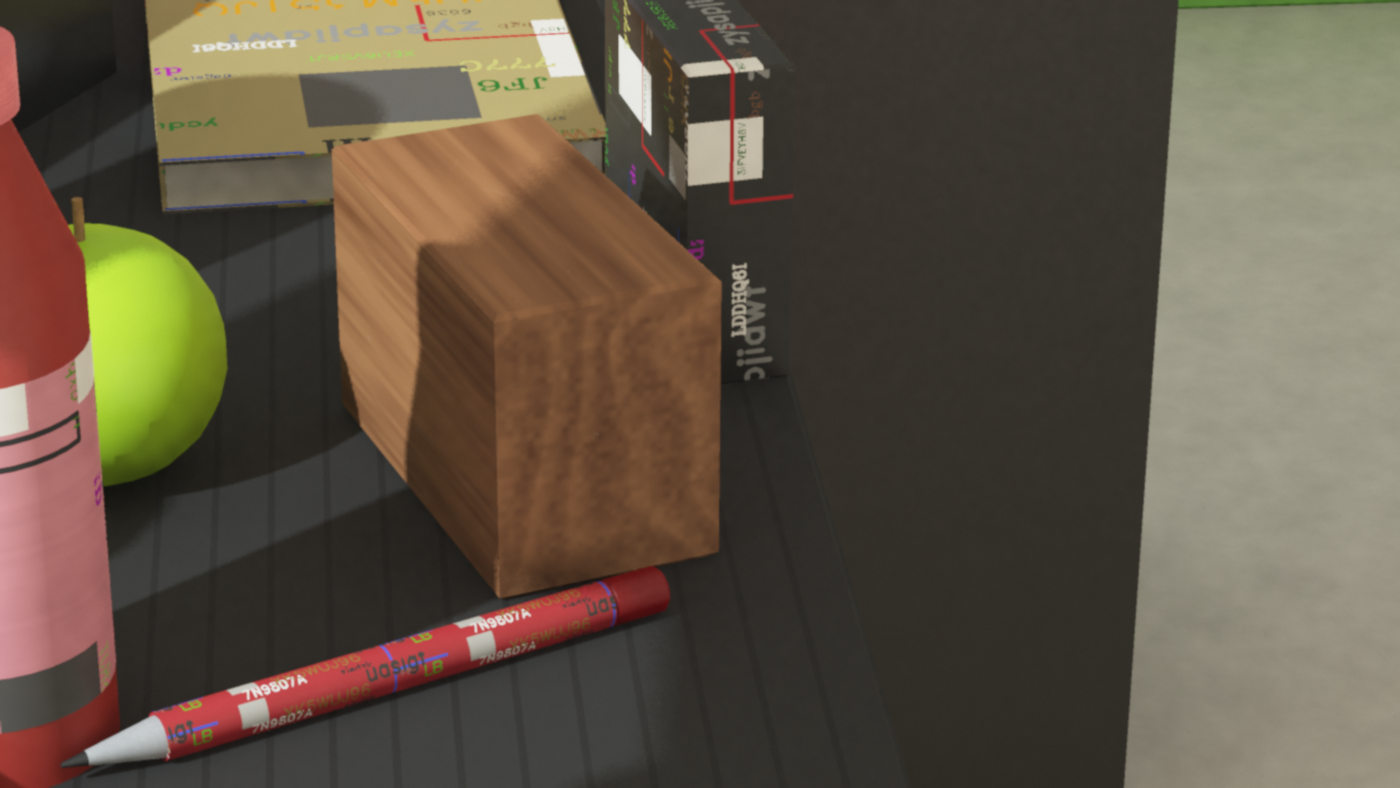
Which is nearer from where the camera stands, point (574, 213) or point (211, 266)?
point (574, 213)

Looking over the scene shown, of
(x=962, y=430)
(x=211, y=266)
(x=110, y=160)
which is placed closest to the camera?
(x=211, y=266)

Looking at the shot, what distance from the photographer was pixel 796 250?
2.199 meters

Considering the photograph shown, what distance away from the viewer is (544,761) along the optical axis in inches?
29.13

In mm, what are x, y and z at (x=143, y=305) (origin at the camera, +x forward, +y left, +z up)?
(818, 127, 20)

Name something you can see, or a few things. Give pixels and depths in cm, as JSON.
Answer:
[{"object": "block", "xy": [529, 352], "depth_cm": 77.5}, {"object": "box", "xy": [710, 156], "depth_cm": 86.9}]

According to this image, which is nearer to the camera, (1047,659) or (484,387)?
(484,387)

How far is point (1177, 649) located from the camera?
260.4 centimetres

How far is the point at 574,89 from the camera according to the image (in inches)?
40.76

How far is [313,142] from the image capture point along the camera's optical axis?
3.274 feet

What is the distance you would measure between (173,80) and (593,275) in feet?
0.953

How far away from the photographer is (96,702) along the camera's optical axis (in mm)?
733

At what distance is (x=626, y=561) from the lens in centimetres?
80.8

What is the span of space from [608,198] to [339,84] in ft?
0.760

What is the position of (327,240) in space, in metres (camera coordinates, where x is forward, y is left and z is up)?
(0.976, 0.101, 0.042)

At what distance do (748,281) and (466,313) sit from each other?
0.121 meters

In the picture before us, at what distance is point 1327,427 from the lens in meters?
2.925

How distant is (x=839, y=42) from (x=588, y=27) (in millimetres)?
1028
